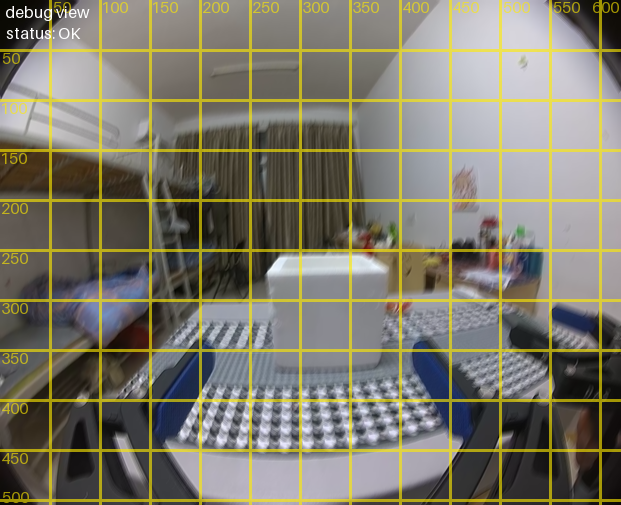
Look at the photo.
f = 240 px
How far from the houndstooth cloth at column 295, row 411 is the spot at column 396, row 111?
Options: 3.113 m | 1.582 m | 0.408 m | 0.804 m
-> 3.113 m
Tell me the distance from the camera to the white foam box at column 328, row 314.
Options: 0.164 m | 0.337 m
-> 0.337 m
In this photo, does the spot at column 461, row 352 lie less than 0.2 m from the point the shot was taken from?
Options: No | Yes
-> No
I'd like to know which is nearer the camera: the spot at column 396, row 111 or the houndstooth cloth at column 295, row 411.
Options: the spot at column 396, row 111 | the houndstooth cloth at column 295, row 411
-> the houndstooth cloth at column 295, row 411
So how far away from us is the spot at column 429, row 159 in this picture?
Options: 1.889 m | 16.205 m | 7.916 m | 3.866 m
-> 1.889 m
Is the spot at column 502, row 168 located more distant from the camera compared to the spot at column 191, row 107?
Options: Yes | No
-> No
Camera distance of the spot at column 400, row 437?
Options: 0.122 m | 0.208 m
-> 0.208 m
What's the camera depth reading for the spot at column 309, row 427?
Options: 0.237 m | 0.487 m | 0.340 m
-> 0.237 m
